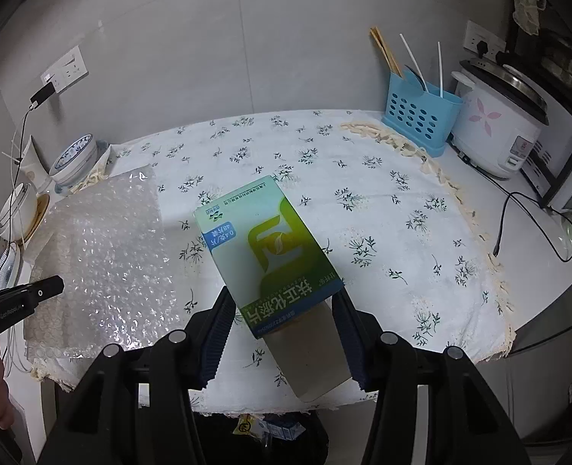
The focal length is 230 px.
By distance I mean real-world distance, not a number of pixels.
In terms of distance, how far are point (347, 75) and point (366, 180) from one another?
0.28 meters

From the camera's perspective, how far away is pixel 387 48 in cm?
33.4

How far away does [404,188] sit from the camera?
34.6 cm

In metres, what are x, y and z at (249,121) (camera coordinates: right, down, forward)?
(-0.082, -0.247, 0.475)

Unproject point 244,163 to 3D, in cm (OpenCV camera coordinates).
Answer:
(-7.2, -12.1, 39.4)

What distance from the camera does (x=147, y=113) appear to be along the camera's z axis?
1.459ft

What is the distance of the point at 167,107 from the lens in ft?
1.46

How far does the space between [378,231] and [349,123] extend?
27.4 cm

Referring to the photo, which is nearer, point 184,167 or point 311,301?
point 311,301

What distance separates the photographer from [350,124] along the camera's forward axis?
44.6 centimetres

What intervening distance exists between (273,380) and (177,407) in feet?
0.63

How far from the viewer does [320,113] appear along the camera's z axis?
48.7cm

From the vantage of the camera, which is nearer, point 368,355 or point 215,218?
point 368,355

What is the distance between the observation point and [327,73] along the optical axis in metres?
0.42

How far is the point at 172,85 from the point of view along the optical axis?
40.4 centimetres

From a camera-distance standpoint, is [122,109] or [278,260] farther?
[122,109]

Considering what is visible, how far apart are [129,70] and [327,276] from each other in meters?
0.59
